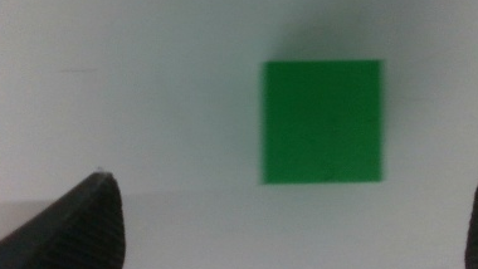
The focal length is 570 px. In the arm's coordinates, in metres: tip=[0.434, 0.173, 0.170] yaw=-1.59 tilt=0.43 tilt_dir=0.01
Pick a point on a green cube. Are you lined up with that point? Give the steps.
Green cube: at (322, 115)
Spot straight below the gripper: (283, 166)
Error right in the image ≈ 0.017 m
Error up in the image ≈ 0.021 m
Image right, in the arm's axes = (cos(yaw), sin(yaw)) = (cos(-1.59), sin(-1.59)) = (-0.019, -1.000)
Image up, in the arm's axes = (-sin(yaw), cos(yaw)) = (1.000, -0.019)
Move = error right * image right + error up * image up = 0.017 * (-0.019, -1.000) + 0.021 * (1.000, -0.019) = (0.021, -0.017) m
Goal = tip + move = (0.434, 0.173) + (0.021, -0.017) = (0.455, 0.156) m
Distance to move = sqrt(0.021^2 + (-0.017)^2) = 0.027 m
Lined up (within 0.02 m)? 0.027 >= 0.02, so no
